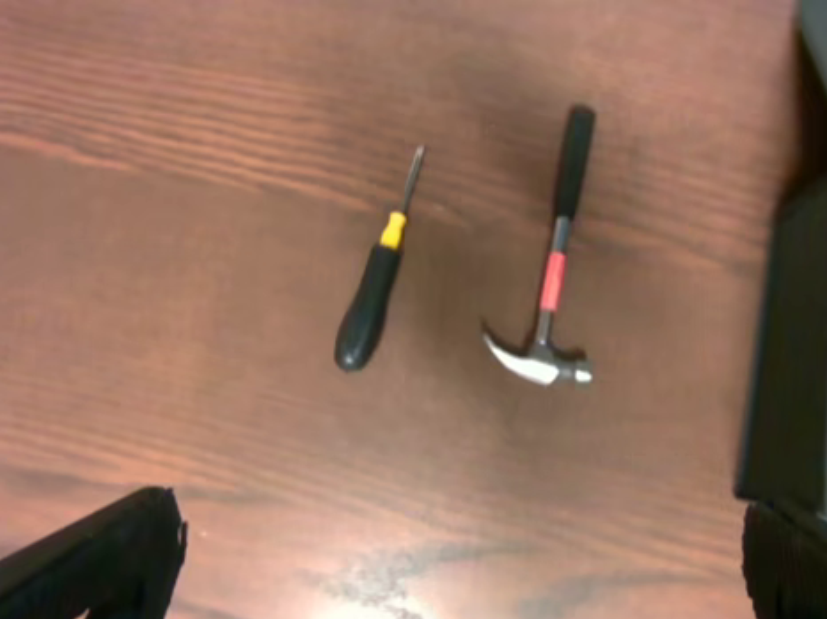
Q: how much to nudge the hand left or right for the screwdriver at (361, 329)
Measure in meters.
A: left 0.060 meters
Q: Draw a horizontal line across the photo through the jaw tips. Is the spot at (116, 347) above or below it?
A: above
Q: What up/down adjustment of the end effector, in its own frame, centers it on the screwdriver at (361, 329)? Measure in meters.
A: down 0.079 meters
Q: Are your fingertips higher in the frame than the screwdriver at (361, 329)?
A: no
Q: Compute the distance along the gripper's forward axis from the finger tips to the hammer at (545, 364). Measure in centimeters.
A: 21.8 centimeters
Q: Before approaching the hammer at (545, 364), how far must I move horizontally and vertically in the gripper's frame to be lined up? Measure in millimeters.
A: right 46 millimeters / down 98 millimeters
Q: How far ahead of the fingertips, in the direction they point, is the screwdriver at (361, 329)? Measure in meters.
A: 0.225 meters
